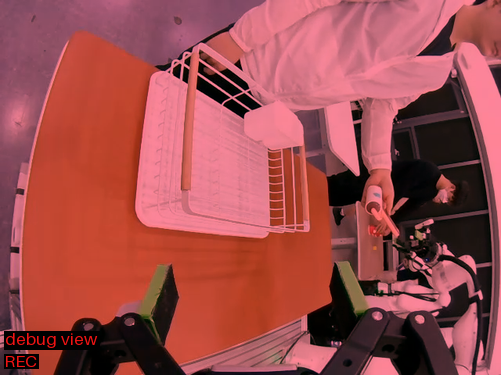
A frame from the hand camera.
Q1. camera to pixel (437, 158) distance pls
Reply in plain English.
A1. Looking through the camera, pixel (437, 158) is about 3.034 m away.

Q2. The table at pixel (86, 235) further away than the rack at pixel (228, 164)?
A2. No.

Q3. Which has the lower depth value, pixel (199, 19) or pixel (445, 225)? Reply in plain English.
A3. The nearer to the camera, of pixel (199, 19) and pixel (445, 225), is pixel (199, 19).

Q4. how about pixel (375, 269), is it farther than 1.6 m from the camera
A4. Yes.

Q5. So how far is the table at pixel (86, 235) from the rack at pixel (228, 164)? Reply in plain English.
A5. Straight-line distance, the table at pixel (86, 235) to the rack at pixel (228, 164): 0.391 m.

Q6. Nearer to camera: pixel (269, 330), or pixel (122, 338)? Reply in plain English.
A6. From the camera's viewpoint, the closer of pixel (269, 330) and pixel (122, 338) is pixel (122, 338).

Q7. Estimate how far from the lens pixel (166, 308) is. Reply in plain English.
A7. The range from the camera to pixel (166, 308) is 0.123 m.

